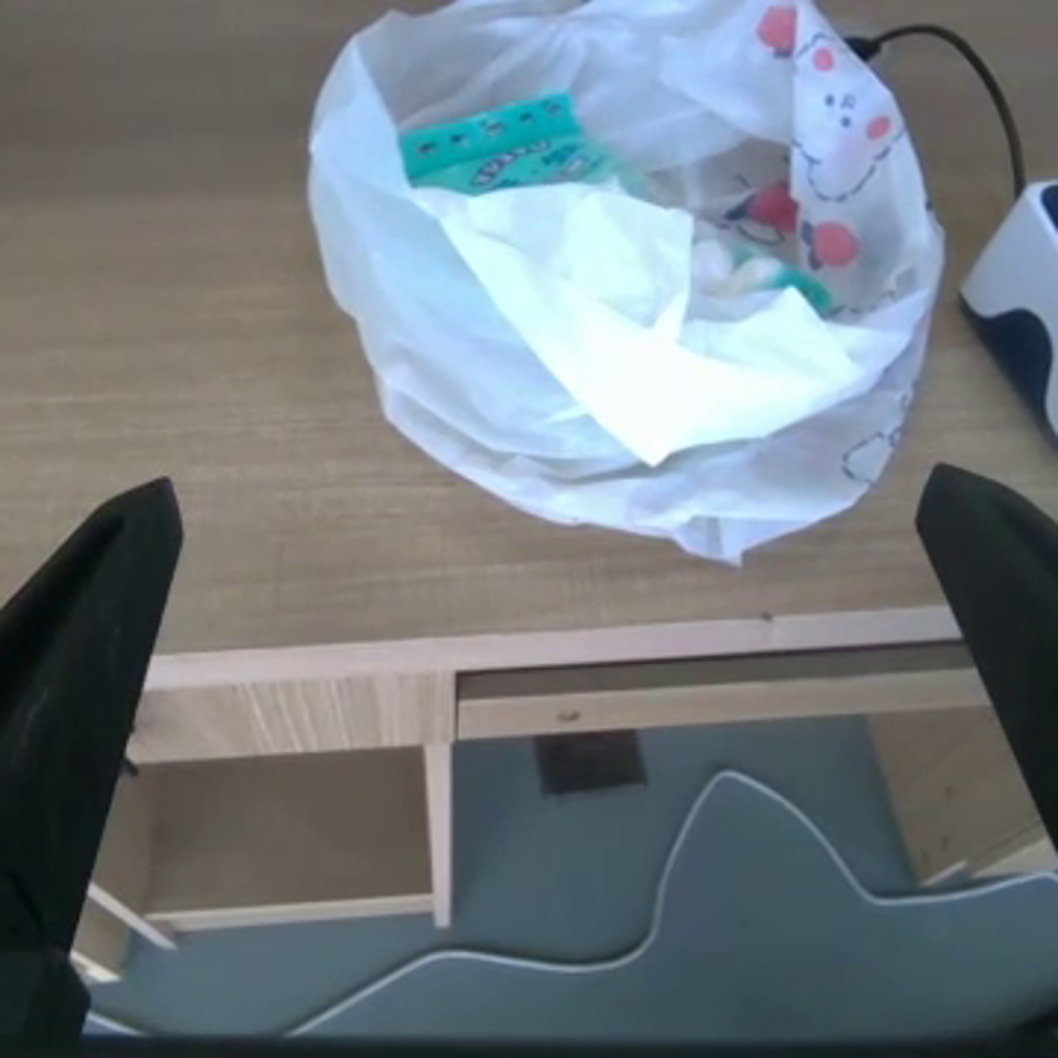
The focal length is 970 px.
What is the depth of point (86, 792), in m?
0.10
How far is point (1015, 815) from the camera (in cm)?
87.0
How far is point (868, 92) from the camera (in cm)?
45.2
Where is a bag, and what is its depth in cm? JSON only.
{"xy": [668, 412], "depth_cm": 33.9}
